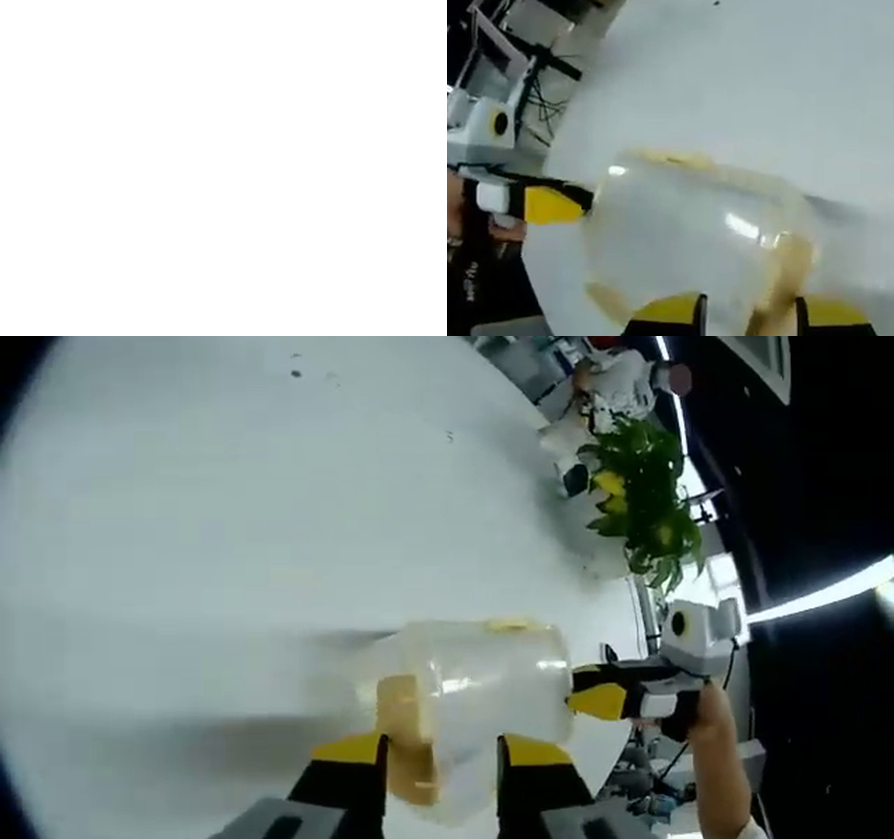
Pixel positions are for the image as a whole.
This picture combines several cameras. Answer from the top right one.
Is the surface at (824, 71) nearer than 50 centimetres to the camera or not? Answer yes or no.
yes
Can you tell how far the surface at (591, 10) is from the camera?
roughly 505.4 centimetres
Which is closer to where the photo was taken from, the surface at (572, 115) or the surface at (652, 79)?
the surface at (652, 79)
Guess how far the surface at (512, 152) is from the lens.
roughly 27.7 centimetres
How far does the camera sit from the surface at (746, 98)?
roughly 25.6 centimetres
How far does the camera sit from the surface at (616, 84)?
roughly 52.2 centimetres
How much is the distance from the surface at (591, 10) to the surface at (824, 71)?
roughly 601.4 centimetres
